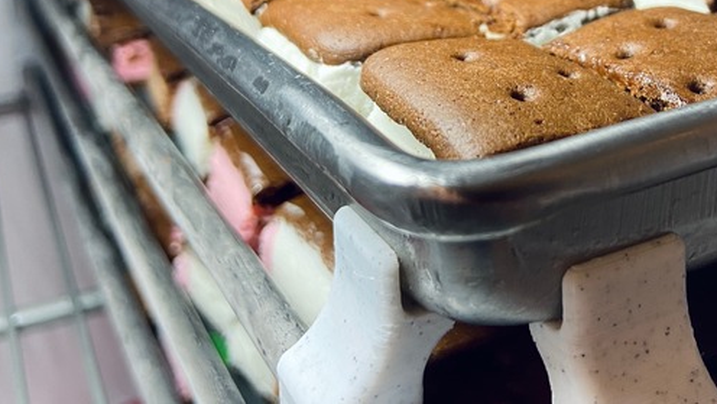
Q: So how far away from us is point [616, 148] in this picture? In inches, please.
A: 10.1 in
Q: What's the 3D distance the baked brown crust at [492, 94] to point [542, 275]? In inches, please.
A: 2.3 in
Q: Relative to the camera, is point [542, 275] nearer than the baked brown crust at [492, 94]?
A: yep
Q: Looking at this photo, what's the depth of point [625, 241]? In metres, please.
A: 0.268 m
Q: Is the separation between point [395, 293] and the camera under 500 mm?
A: yep
